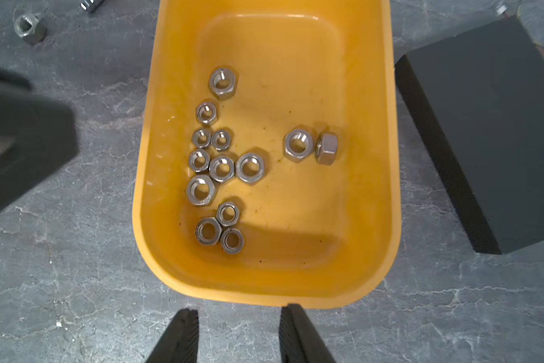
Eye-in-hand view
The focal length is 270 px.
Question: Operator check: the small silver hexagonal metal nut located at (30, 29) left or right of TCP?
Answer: left

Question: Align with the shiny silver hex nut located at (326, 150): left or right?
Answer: right

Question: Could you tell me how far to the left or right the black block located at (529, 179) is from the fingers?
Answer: right by 214 millimeters

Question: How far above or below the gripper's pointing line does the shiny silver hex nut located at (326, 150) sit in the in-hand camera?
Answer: up by 12 millimeters

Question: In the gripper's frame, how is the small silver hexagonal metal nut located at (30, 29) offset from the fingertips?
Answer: left by 223 millimeters; up by 93 millimeters; forward by 254 millimeters

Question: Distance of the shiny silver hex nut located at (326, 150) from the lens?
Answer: 213 millimeters

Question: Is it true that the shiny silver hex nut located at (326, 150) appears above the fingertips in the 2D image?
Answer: yes

